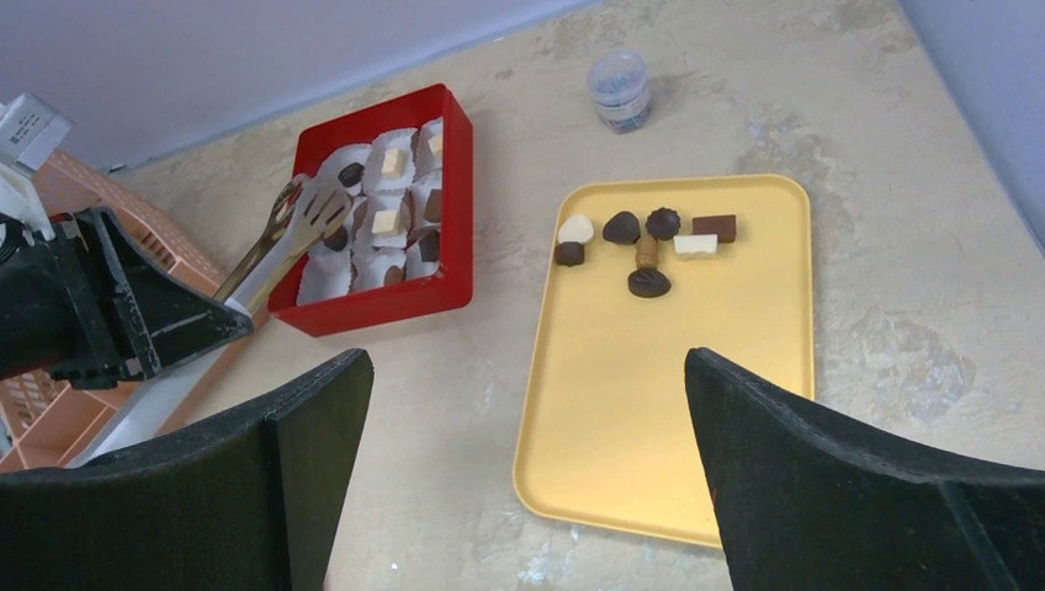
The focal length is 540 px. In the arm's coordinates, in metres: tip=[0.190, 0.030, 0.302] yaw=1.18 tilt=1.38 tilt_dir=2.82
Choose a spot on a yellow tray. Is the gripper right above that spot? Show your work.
Yellow tray: pixel (608, 458)
Where the gripper would land: (661, 492)
Gap right in the picture ≈ -0.038 m
Gap up in the picture ≈ 0.027 m
Picture right, in the arm's axes = (cos(yaw), sin(yaw)) = (cos(1.18), sin(1.18)) = (0.381, 0.925)
Picture up, in the arm's axes = (-sin(yaw), cos(yaw)) = (-0.925, 0.381)
Move = gap right × picture right + gap up × picture up = -0.038 × (0.381, 0.925) + 0.027 × (-0.925, 0.381) = (-0.039, -0.025) m
Goal = tip + move = (0.190, 0.030) + (-0.039, -0.025) = (0.151, 0.005) m
Length of the move = √((-0.039)² + (-0.025)²) = 0.046 m
Lined up (within 0.02 m)? 0.046 ≥ 0.02, so no
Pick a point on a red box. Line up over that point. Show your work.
Red box: pixel (433, 294)
Where the gripper would land: (661, 492)
Gap right in the picture ≈ -0.186 m
Gap up in the picture ≈ 0.180 m
Picture right, in the arm's axes = (cos(yaw), sin(yaw)) = (cos(1.18), sin(1.18)) = (0.381, 0.925)
Picture up, in the arm's axes = (-sin(yaw), cos(yaw)) = (-0.925, 0.381)
Move = gap right × picture right + gap up × picture up = -0.186 × (0.381, 0.925) + 0.180 × (-0.925, 0.381) = (-0.237, -0.103) m
Goal = tip + move = (0.190, 0.030) + (-0.237, -0.103) = (-0.047, -0.073) m
Length of the move = √((-0.237)² + (-0.103)²) = 0.258 m
Lined up before moving (within 0.02 m)? 0.258 ≥ 0.02, so no
